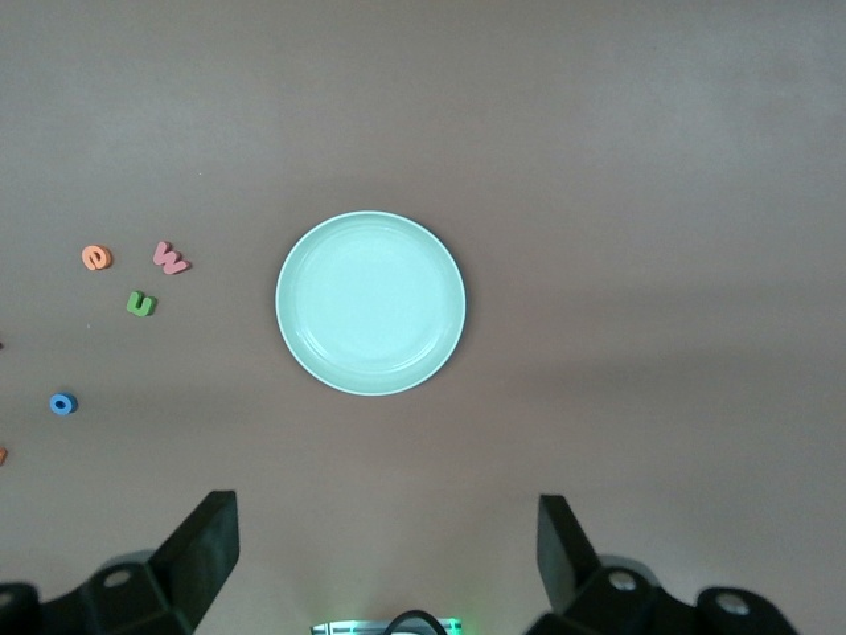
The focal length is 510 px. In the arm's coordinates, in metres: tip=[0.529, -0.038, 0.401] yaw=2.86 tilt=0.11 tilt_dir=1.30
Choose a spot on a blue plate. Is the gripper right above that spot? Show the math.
Blue plate: pixel (372, 303)
Going straight down, the gripper lands at: (412, 292)
Offset right in the image ≈ -0.044 m
Offset up in the image ≈ -0.012 m
Image right, in the arm's axes = (cos(yaw), sin(yaw)) = (cos(2.86), sin(2.86)) = (-0.961, 0.278)
Image up, in the arm's axes = (-sin(yaw), cos(yaw)) = (-0.278, -0.961)
Move = offset right × image right + offset up × image up = -0.044 × (-0.961, 0.278) + (-0.012) × (-0.278, -0.961) = (0.046, -0.001) m
Target = tip + move = (0.529, -0.038) + (0.046, -0.001) = (0.575, -0.039) m
Length of the move = √(0.046² + (-0.001)²) = 0.046 m
Lined up (within 0.02 m)? 0.046 ≥ 0.02, so no
